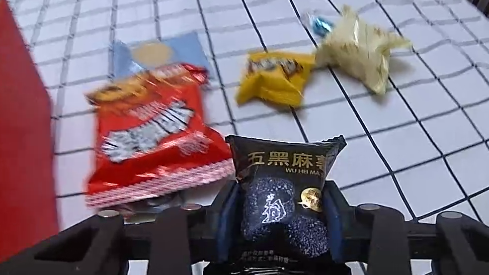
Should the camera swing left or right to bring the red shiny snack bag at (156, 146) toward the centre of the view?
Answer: left
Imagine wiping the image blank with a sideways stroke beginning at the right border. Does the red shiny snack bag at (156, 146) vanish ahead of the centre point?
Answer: no
